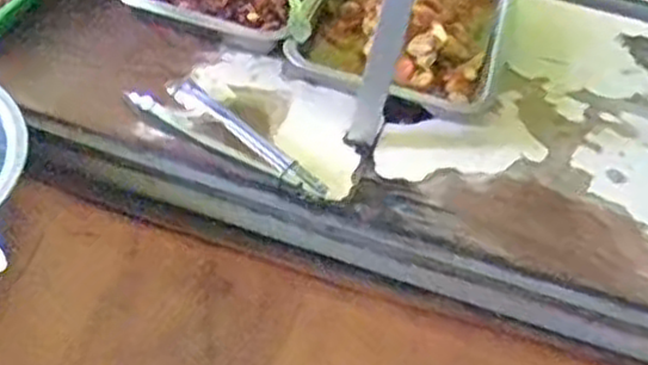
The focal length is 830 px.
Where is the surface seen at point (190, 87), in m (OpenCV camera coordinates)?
(-0.126, -0.089, 0.773)

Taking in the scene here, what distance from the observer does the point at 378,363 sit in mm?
656

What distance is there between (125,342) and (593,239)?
397 millimetres

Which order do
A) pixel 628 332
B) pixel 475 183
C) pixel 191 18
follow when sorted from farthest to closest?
pixel 191 18 → pixel 475 183 → pixel 628 332

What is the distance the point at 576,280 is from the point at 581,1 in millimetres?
430

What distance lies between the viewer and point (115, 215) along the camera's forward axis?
0.720m

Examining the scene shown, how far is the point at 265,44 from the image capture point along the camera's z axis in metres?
0.836

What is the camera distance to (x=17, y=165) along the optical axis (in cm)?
63.5

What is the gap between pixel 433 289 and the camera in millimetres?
709

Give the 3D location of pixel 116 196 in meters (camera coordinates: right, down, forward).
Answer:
(-0.187, 0.012, 0.733)

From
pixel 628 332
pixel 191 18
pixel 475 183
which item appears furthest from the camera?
pixel 191 18

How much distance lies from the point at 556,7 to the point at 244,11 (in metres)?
0.359

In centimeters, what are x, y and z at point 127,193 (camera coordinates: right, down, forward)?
(-17.8, 1.0, 73.5)

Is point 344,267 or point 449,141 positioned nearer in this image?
point 344,267

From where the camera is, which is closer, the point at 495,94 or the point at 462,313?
the point at 462,313

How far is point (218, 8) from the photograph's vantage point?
87.6cm

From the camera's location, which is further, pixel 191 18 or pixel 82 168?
pixel 191 18

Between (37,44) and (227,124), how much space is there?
0.214m

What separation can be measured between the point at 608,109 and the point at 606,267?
233 millimetres

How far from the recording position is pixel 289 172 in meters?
0.713

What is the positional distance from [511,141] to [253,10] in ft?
0.961

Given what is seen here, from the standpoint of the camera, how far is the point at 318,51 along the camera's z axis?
88.2 centimetres

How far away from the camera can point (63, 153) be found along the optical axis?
2.424 ft
